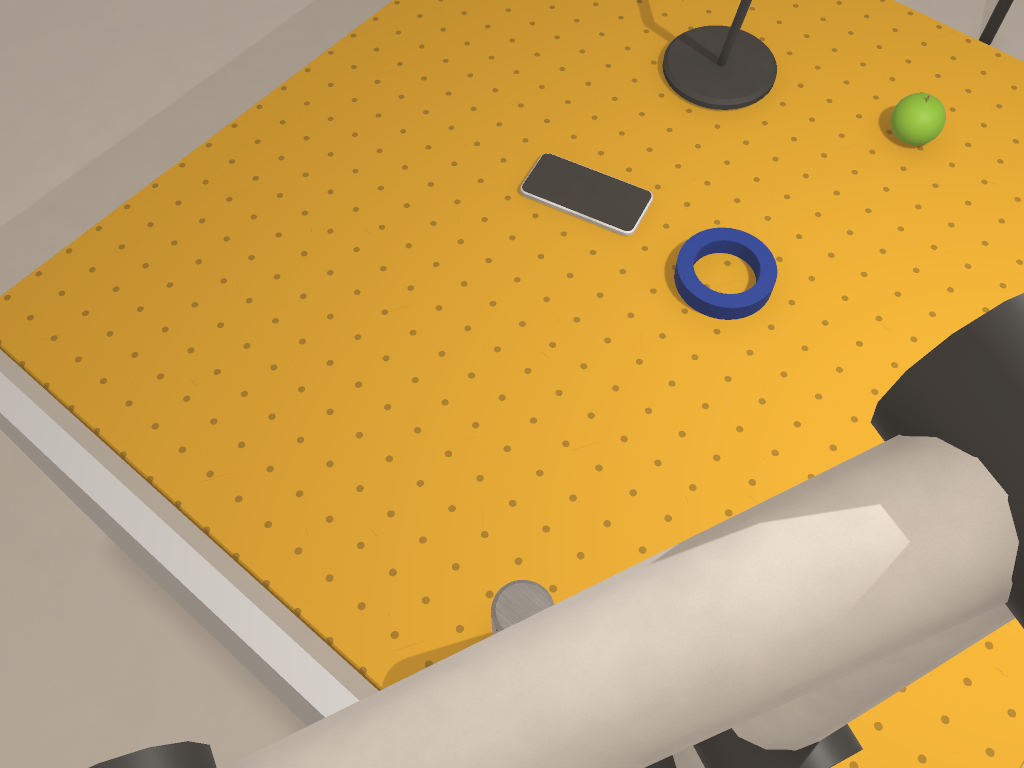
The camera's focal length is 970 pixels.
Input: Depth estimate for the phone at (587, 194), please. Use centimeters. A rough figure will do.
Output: 118
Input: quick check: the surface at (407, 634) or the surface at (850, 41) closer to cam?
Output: surface at (407, 634)
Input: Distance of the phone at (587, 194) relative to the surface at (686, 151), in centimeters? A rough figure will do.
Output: 15
